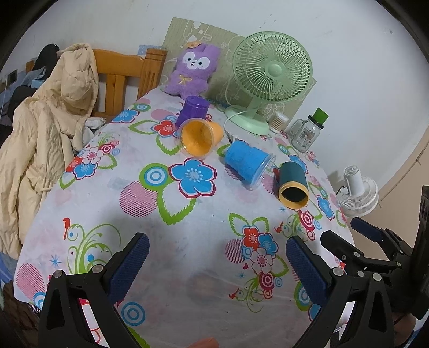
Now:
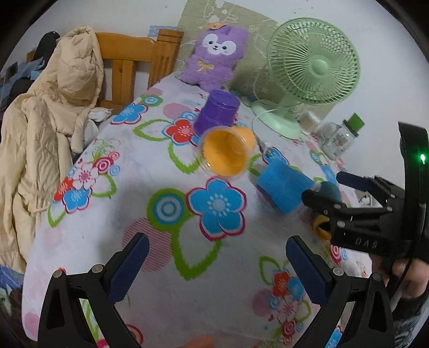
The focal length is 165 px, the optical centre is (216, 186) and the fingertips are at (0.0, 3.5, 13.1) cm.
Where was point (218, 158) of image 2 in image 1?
[194, 145]
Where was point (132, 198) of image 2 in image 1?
[129, 169]
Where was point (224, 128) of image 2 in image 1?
[195, 119]
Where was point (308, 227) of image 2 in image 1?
[272, 196]
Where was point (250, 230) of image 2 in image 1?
[219, 193]
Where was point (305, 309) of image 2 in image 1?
[280, 264]
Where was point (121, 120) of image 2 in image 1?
[119, 120]
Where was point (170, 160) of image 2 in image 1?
[157, 146]
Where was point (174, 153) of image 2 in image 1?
[160, 142]
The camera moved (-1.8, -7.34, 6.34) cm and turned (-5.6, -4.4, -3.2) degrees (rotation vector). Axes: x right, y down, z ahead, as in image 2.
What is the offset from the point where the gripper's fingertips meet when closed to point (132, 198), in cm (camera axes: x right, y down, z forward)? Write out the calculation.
In image 1: (129, 169)
Lens distortion: too large to triangulate
Depth by eye: about 18.2 cm
Right of the camera: about -10.1 cm
Down from the camera: about 1.4 cm
Offset = (right, down, depth) - fingertips = (-10.1, 1.4, 18.2) - (0.0, 3.5, 13.1) = (-10.1, -2.1, 5.1) cm
Between the fingers? no
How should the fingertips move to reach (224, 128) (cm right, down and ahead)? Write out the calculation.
In image 1: (195, 119)
Lens distortion: too large to triangulate
Depth by eye: about 20.1 cm
Right of the camera: about 1.1 cm
Down from the camera: about -7.5 cm
Offset = (right, down, depth) - fingertips = (1.1, -7.5, 20.1) - (0.0, 3.5, 13.1) = (1.1, -11.0, 7.0) cm
Between the fingers? no
